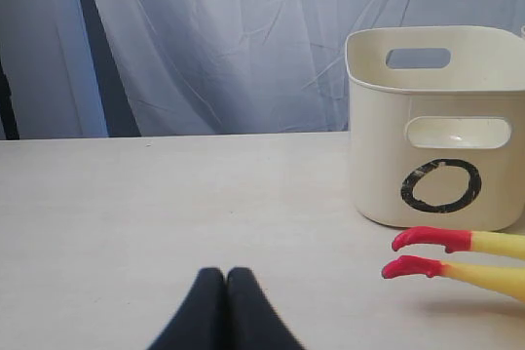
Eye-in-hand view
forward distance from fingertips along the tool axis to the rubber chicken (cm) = 20
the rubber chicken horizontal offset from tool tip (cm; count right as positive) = 21
